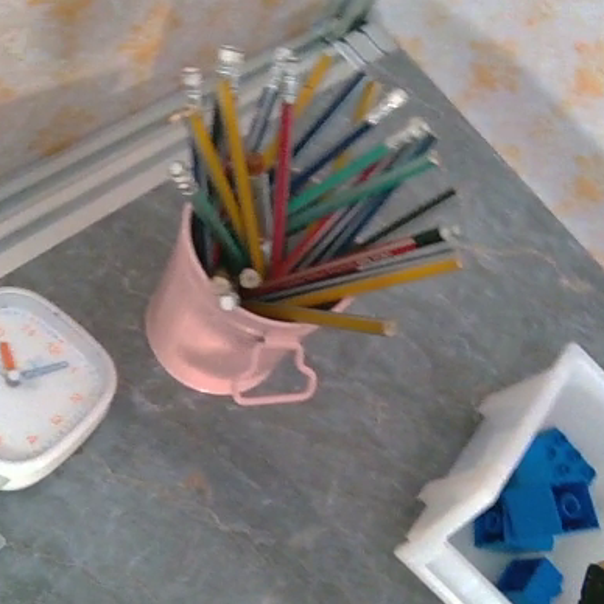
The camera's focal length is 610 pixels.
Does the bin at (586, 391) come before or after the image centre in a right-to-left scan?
Before.

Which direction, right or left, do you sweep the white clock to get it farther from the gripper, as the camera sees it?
Left.

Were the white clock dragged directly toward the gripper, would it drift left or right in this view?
Right.

